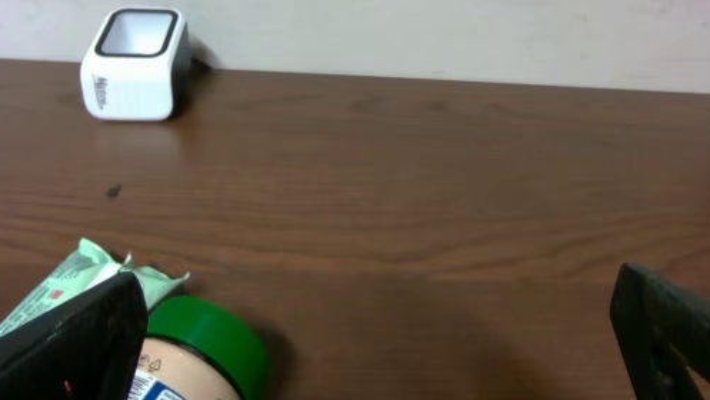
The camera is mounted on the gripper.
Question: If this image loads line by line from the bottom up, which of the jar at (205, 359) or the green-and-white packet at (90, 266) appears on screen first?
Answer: the jar

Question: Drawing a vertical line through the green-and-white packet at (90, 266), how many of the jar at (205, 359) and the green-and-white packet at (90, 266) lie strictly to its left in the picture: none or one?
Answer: none

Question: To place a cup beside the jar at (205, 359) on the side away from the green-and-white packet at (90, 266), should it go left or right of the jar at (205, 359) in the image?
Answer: right

